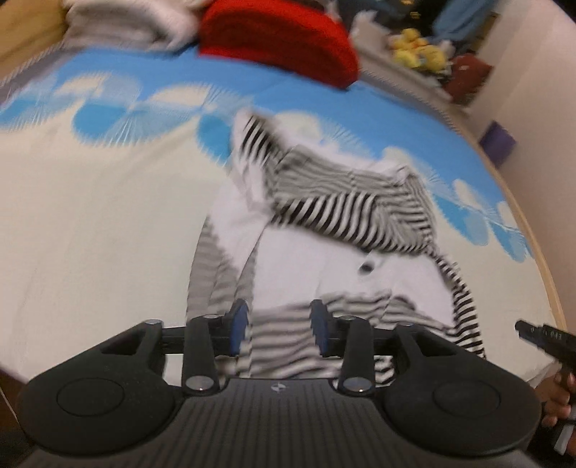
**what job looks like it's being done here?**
probably folding or spreading out clothes

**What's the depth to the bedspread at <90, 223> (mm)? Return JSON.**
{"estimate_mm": 297}

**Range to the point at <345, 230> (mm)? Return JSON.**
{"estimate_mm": 390}

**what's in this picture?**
a gripper camera view of a bed with a grey and white garment laid out on a blue and cream bedspread, with a red bundle and other things near the far edge.

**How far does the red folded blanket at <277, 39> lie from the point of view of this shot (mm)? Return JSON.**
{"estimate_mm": 671}

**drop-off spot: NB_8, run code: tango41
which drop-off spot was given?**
NB_8

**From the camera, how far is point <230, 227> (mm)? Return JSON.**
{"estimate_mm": 366}

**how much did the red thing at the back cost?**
can't tell from a photo

